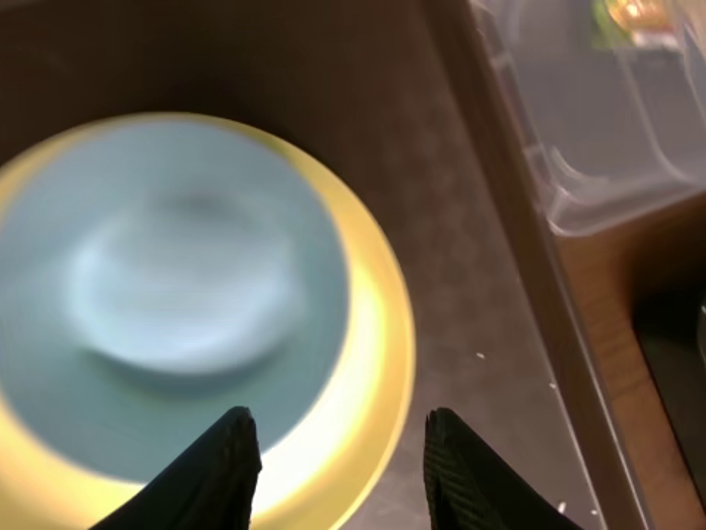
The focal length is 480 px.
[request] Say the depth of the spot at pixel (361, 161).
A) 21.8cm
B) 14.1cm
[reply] A)
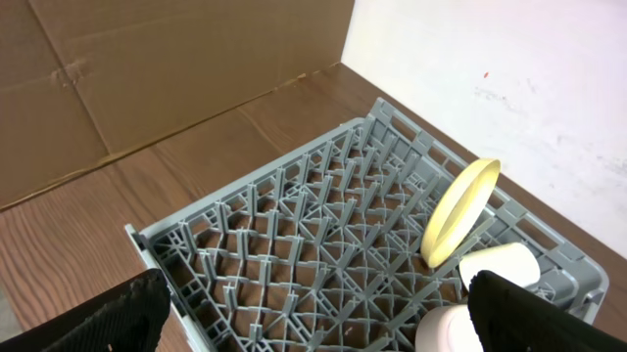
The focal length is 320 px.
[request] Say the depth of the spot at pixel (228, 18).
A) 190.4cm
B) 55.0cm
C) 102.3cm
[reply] B)
